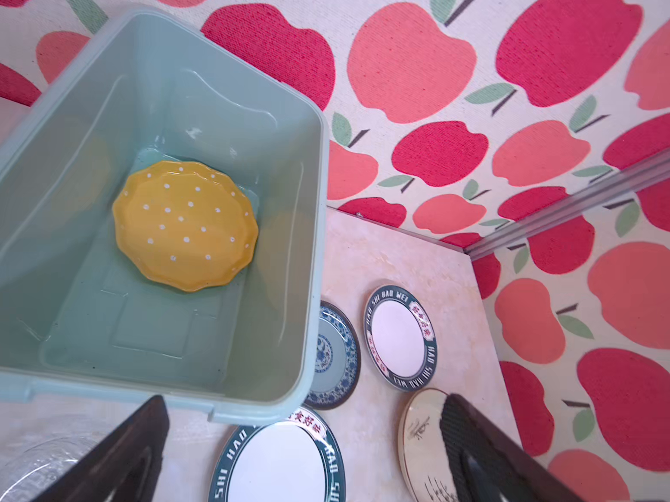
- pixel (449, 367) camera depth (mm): 629
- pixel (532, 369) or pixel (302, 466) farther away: pixel (532, 369)
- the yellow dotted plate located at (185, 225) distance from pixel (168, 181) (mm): 70
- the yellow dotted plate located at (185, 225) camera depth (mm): 398
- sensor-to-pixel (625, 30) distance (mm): 405
